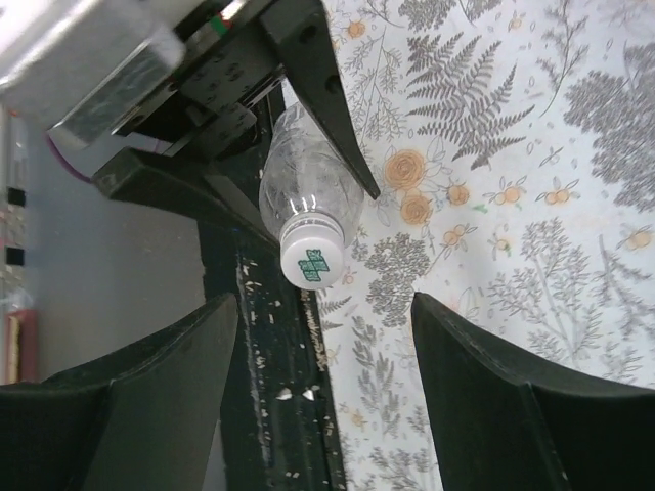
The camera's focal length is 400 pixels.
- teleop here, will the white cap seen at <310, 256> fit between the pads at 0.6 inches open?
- No
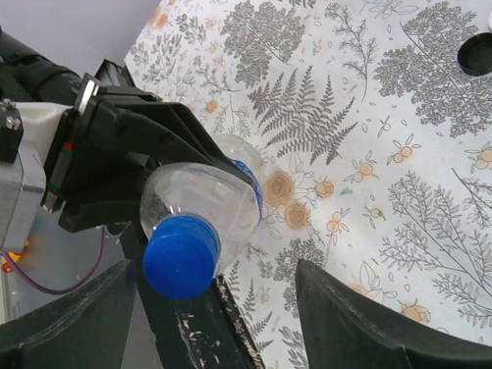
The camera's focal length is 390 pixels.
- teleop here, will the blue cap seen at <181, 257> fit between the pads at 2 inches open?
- Yes
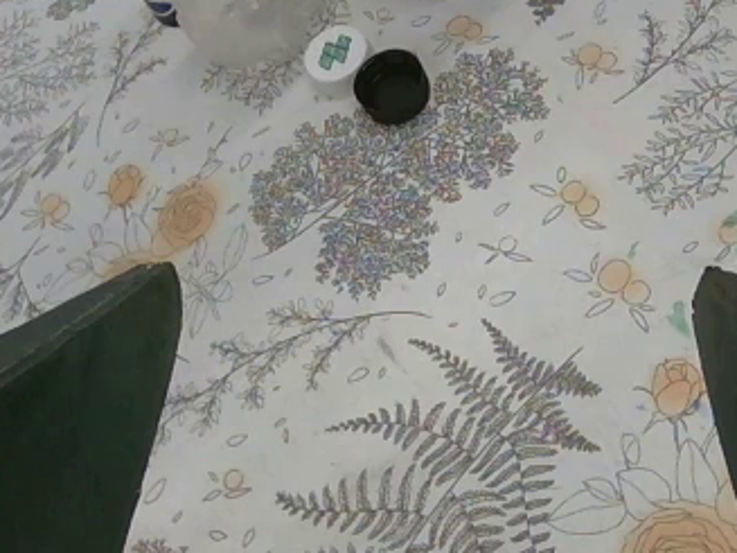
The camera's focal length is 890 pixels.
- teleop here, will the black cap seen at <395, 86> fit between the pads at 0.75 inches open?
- No
